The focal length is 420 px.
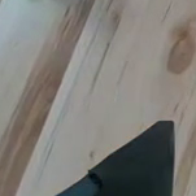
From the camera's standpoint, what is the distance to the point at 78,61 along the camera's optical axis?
0.250 m

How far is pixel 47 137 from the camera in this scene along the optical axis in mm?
242

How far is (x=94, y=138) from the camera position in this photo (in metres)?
0.252

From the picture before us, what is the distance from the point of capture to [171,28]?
27.3 centimetres

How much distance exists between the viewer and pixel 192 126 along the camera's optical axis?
0.906 feet

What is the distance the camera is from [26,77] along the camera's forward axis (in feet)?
0.786

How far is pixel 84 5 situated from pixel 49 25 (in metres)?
0.024

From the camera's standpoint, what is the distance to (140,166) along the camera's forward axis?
80 millimetres

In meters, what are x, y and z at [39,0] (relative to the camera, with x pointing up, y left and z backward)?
(0.054, 0.030, -0.244)

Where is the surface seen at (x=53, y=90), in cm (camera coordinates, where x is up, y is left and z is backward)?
(0.5, 2.2, -24.5)

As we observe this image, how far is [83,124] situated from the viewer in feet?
0.821

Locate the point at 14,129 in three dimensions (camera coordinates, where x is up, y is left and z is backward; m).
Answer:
(-0.016, 0.040, -0.237)

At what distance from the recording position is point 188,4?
27.9cm
